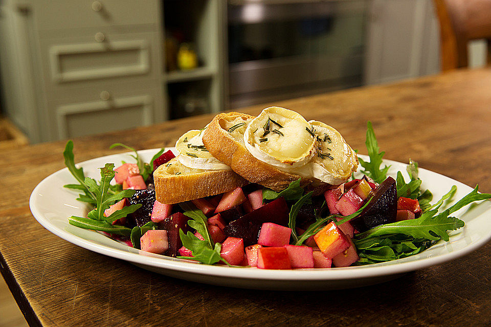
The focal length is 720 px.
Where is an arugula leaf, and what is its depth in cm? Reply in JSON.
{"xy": [99, 226], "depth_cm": 54.8}
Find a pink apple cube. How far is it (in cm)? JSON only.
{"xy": [274, 235], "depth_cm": 50.8}
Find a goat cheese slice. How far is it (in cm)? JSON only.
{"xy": [280, 138], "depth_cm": 52.9}
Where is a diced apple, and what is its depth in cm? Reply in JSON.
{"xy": [331, 240], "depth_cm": 49.6}
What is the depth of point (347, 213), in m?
0.538
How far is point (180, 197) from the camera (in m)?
0.538
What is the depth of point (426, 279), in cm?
53.7
